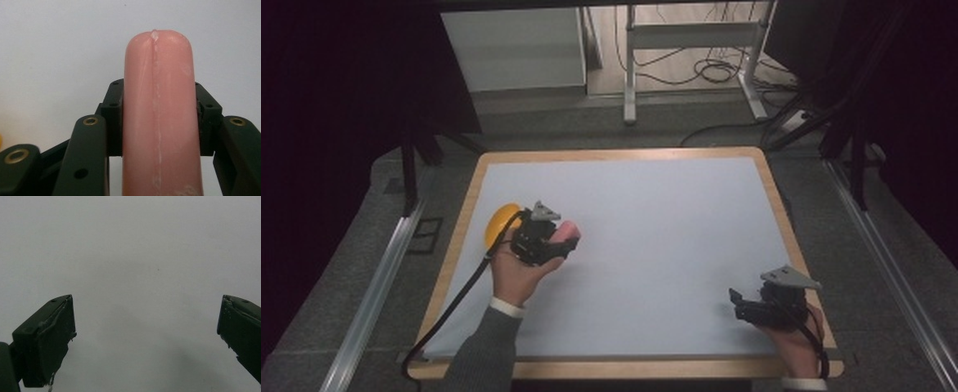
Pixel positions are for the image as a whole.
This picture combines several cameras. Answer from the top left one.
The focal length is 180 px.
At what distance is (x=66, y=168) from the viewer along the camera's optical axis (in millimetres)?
51

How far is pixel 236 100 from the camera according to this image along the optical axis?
20.6 cm

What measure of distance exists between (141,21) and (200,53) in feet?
0.329

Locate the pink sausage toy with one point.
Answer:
[157, 118]

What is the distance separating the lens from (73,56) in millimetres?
238

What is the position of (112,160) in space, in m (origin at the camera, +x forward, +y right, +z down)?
(0.181, -0.018, 0.063)

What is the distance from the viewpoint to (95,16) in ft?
0.885

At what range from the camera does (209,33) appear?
252mm

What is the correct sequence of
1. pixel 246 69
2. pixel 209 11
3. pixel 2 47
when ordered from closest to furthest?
pixel 246 69 → pixel 2 47 → pixel 209 11

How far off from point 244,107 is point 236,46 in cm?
9.4

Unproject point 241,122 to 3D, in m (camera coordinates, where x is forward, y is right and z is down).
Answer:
(0.069, 0.045, 0.010)

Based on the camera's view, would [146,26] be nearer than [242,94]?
No

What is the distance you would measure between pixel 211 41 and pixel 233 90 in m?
0.080

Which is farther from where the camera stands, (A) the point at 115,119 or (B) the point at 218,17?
(B) the point at 218,17

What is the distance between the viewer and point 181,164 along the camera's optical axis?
0.059m

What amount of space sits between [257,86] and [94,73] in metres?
0.207

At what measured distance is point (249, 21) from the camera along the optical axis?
260 millimetres

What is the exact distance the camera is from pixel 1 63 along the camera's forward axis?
0.235 metres
